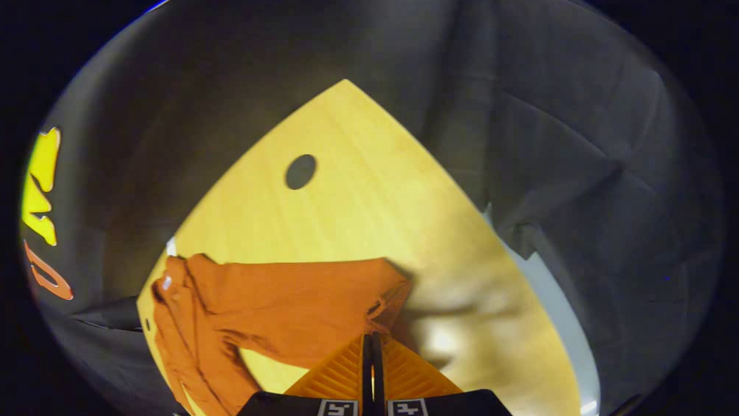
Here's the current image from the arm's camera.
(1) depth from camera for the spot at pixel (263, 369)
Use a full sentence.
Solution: The distance from the camera to the spot at pixel (263, 369) comes out to 23.1cm.
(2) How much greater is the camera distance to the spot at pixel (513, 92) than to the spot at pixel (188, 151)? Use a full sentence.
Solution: The camera's distance to the spot at pixel (513, 92) is greater than its distance to the spot at pixel (188, 151) by 7.0cm.
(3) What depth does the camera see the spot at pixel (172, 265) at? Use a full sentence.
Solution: The depth of the spot at pixel (172, 265) is 37.1cm.
